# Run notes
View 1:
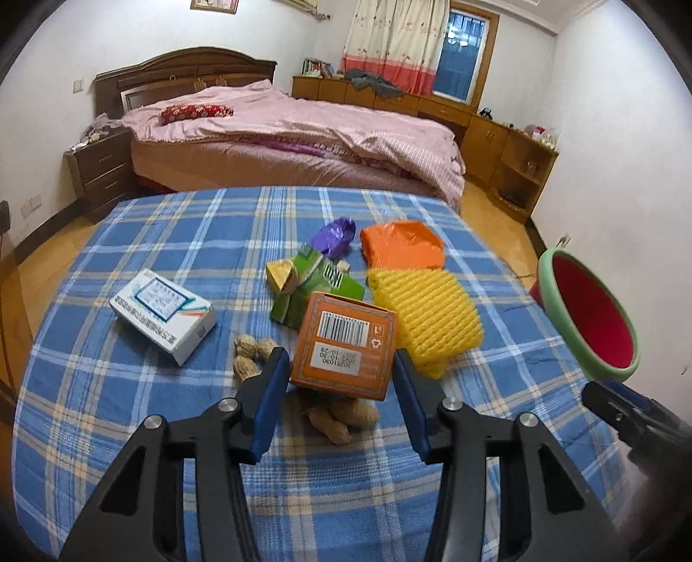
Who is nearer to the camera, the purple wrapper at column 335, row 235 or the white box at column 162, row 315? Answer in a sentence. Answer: Between the purple wrapper at column 335, row 235 and the white box at column 162, row 315, the lens is nearest to the white box.
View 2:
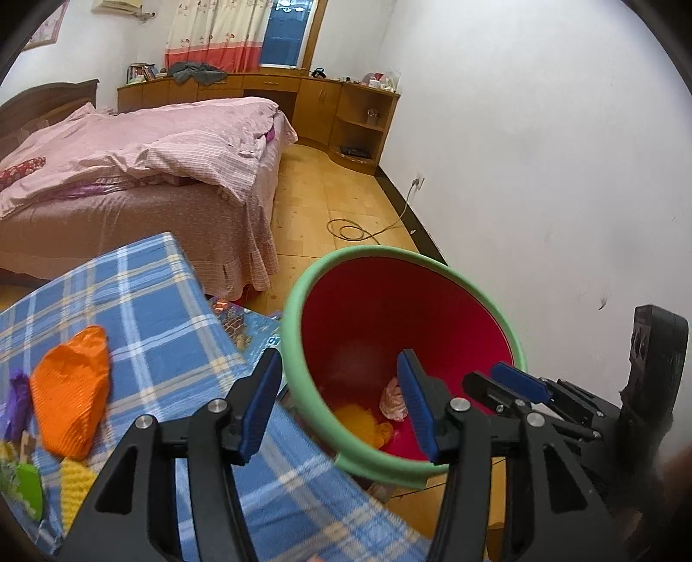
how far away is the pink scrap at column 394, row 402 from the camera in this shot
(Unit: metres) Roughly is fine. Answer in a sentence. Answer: The pink scrap at column 394, row 402 is at a depth of 0.39m.
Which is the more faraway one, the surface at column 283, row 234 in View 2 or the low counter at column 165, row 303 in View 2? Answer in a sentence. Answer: When the surface at column 283, row 234 in View 2 and the low counter at column 165, row 303 in View 2 are compared by camera distance, the farther is the surface at column 283, row 234 in View 2.
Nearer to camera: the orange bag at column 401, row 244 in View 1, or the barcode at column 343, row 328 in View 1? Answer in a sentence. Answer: In the comparison between the orange bag at column 401, row 244 in View 1 and the barcode at column 343, row 328 in View 1, the closer to the camera is the barcode.
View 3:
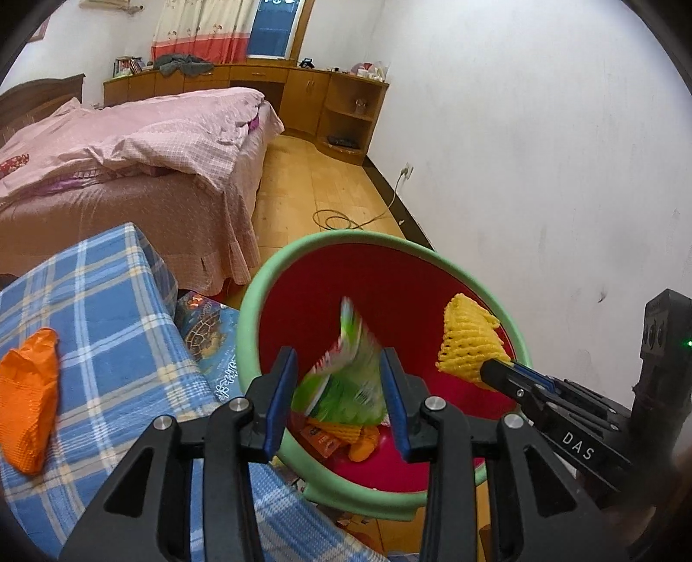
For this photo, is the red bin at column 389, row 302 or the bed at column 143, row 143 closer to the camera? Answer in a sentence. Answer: Of the bed at column 143, row 143 and the red bin at column 389, row 302, the one nearer the lens is the red bin.
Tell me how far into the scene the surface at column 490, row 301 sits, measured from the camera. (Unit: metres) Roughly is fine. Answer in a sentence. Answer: The estimated depth of the surface at column 490, row 301 from the camera is 0.24m.
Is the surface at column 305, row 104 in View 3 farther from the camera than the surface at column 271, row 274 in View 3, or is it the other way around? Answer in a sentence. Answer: Given the surface at column 305, row 104 in View 3 and the surface at column 271, row 274 in View 3, the farther one from the lens is the surface at column 305, row 104 in View 3.
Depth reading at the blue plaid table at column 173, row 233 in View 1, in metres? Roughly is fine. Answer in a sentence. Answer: The z-distance from the camera to the blue plaid table at column 173, row 233 in View 1 is 0.26m.
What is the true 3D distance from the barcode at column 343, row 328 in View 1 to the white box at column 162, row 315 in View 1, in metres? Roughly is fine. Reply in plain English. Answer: Straight-line distance, the barcode at column 343, row 328 in View 1 to the white box at column 162, row 315 in View 1: 0.14m.
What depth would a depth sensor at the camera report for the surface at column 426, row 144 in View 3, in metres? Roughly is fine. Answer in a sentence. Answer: The surface at column 426, row 144 in View 3 has a depth from the camera of 1.26m.
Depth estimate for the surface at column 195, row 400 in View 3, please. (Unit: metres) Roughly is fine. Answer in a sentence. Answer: The distance from the camera to the surface at column 195, row 400 in View 3 comes out to 0.14m.
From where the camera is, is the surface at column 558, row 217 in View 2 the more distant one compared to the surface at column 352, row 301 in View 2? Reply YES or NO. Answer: YES
